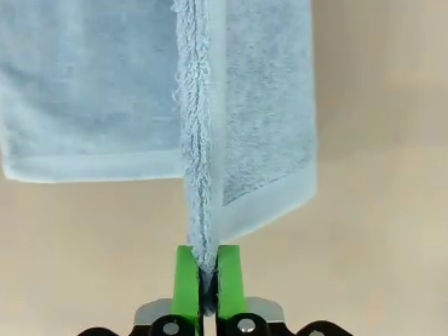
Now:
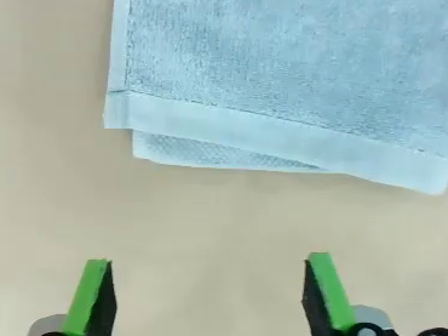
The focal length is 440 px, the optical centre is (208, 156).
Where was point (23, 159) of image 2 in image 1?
out of view
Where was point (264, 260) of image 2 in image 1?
[119, 255]
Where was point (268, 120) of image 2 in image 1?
[91, 142]
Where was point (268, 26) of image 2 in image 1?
[76, 71]
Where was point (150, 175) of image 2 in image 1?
[22, 191]
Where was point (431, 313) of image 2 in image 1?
[292, 303]
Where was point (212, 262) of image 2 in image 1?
[80, 258]
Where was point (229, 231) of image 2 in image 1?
[86, 231]
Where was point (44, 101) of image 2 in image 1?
out of view
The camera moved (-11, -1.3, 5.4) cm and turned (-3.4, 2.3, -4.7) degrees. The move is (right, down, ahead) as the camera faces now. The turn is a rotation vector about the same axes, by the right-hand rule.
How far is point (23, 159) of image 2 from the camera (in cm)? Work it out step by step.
Match in image 1: out of view, so can't triangulate
Estimated depth: about 22.3 cm
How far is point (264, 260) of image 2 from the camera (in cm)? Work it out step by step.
Match in image 1: (119, 255)
Lens distortion: small
With the camera's turn undone = (119, 255) rotated by (3.4, -2.3, 4.7) degrees = (95, 220)
Disparity in x = 95 - 264 = -169 px
Pixels from centre = 95 - 208 = -113 px
Depth = (focal length * move right - pixels from centre * move ahead) / disparity = (440 * (-11) - (-113) * 5.4) / (-169) = (-4840 - (-610.2)) / (-169) = -4229.8 / (-169) = 25.0 cm
